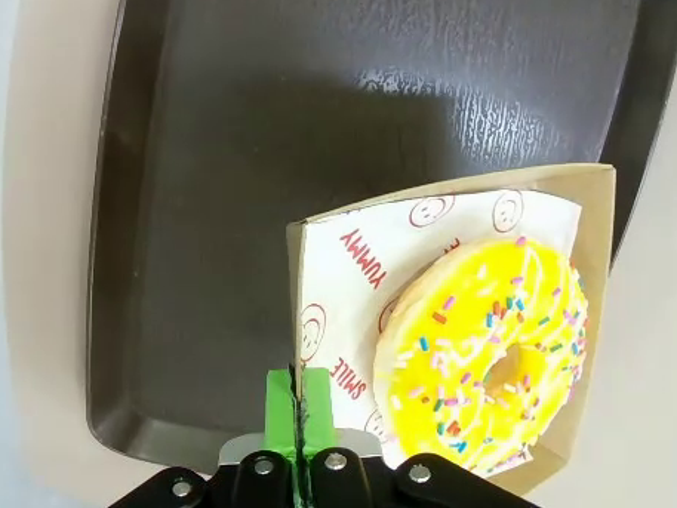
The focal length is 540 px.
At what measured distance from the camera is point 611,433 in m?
0.384

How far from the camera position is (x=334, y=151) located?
0.275 m

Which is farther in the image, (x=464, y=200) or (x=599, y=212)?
(x=599, y=212)

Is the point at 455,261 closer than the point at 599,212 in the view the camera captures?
Yes

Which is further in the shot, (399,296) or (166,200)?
(166,200)

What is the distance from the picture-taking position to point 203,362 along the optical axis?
0.320 m

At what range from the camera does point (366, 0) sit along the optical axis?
0.808ft

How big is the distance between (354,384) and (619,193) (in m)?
0.205

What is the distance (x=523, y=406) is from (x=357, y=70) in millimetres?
176

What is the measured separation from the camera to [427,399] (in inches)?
6.49

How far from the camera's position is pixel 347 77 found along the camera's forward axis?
0.260 meters

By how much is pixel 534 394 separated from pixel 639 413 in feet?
0.911

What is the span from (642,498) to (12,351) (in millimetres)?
559

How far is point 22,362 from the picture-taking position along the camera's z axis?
12.45 inches

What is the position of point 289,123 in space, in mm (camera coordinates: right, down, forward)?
(-25, -66, 267)

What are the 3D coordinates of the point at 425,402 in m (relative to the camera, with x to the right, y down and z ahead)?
(0.028, 0.047, 0.165)

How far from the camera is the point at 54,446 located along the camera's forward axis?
1.138ft
